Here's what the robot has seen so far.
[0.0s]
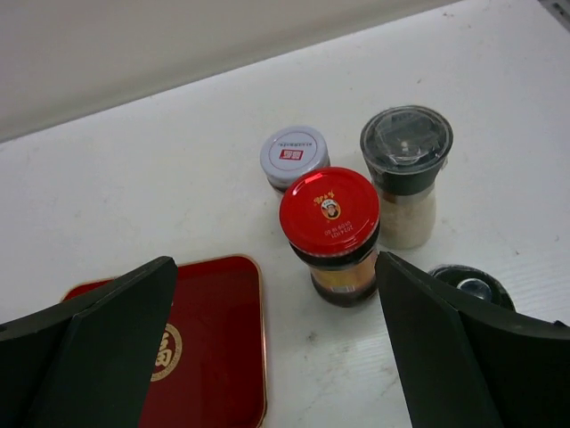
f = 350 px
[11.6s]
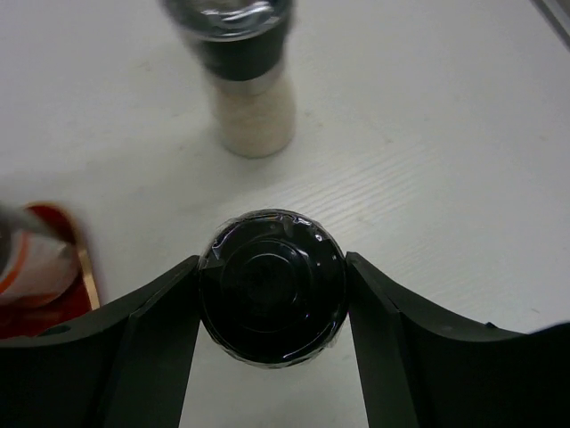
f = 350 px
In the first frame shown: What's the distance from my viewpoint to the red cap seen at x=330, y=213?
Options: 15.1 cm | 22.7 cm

22.7 cm

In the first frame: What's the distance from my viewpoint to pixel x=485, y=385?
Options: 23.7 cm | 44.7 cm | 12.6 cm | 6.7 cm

6.7 cm

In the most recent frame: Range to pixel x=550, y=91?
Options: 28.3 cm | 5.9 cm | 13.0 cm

28.3 cm

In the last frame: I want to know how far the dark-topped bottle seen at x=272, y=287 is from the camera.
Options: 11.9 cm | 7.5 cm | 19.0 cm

11.9 cm

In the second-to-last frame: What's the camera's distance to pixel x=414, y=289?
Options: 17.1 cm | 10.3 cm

10.3 cm

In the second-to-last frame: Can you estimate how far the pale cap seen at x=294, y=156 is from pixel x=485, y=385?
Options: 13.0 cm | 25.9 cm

25.9 cm

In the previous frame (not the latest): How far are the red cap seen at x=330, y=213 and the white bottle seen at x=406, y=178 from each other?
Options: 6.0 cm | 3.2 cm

6.0 cm

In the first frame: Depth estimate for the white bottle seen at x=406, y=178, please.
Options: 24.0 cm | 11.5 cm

24.0 cm

